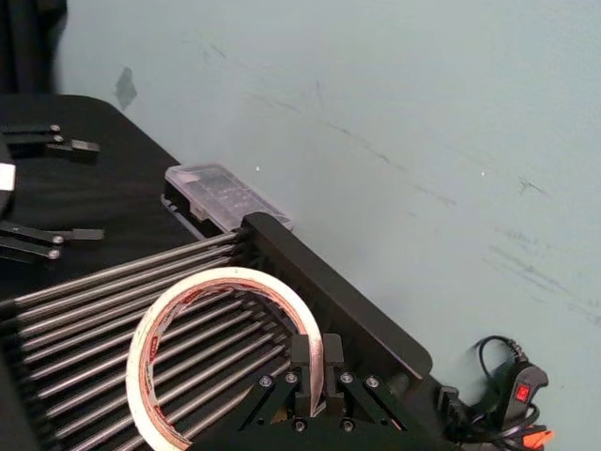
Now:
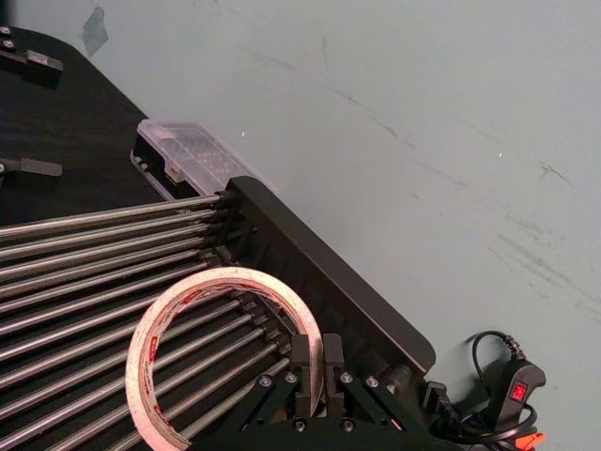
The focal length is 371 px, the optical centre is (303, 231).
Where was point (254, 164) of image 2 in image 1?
[269, 195]
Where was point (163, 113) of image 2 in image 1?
[188, 154]
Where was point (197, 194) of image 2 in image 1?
[219, 231]
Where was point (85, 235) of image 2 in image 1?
[126, 279]
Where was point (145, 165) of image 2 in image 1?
[174, 207]
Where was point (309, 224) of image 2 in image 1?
[322, 246]
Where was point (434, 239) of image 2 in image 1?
[433, 253]
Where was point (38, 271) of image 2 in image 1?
[92, 312]
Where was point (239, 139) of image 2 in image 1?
[255, 174]
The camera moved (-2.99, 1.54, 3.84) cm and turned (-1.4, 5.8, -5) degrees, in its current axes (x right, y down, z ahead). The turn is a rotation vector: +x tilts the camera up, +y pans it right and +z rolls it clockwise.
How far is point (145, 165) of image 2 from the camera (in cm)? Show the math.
In image 1: (174, 207)
Lens distortion: small
Corrected for the turn = (174, 207) rotated by (1.4, -5.8, 5) degrees = (133, 183)
Shift in y = 183 - 165 = 18 px
Pixels from centre = 183 - 231 = -48 px
Depth = (focal length * move down - pixels from centre * move ahead) / shift = (371 * 1.54 - (-48) * 3.84) / 18 = (571.34 - (-184.32)) / 18 = 755.66 / 18 = 42.0 cm
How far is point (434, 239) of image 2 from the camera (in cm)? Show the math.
In image 1: (433, 253)
Lens distortion: small
Corrected for the turn = (433, 253) rotated by (1.4, -5.8, 5) degrees = (390, 253)
Shift in x = 390 - 434 = -44 px
Pixels from centre = 390 - 303 = 87 px
Depth = (focal length * move right - pixels from centre * move ahead) / shift = (371 * (-2.99) - 87 * 3.84) / (-44) = (-1109.29 - 334.08) / (-44) = -1443.37 / (-44) = 32.8 cm
